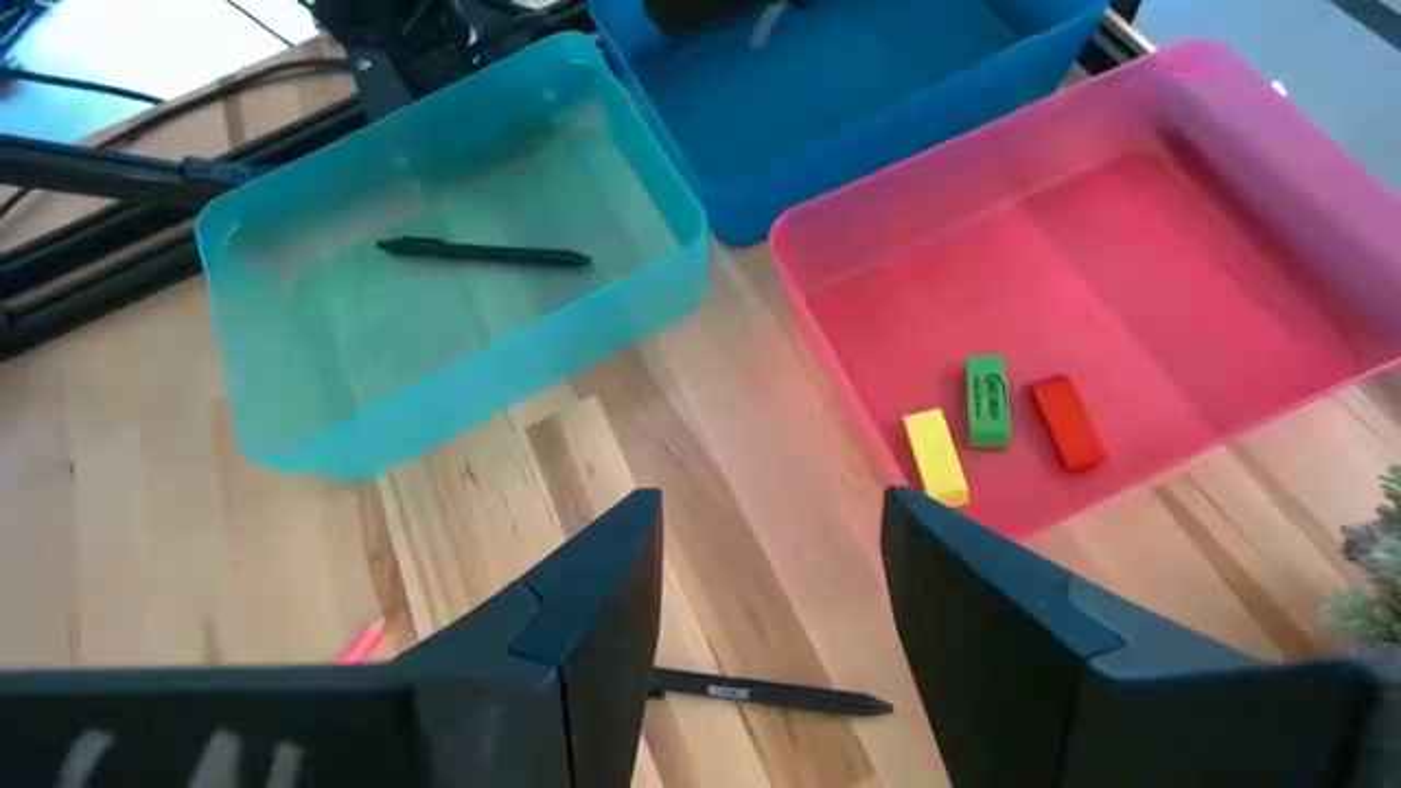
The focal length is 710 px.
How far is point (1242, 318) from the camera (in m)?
0.36
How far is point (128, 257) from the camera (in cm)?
46.9
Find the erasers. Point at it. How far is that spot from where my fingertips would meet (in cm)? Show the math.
Where the fingertips would meet: at (783, 517), depth ≈ 10.9 cm
Erasers: at (997, 421), depth ≈ 35.3 cm
Ahead = object depth − fingertip depth = 35.3 − 10.9 = 24.4 cm
Right of the fingertips ≈ 13.0 cm
Down from the fingertips ≈ -0.6 cm
Distance = √(ahead² + right² + down²) = √(24.4² + 13.0² + (-0.6)²) = 27.7 cm
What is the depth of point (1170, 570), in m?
0.32
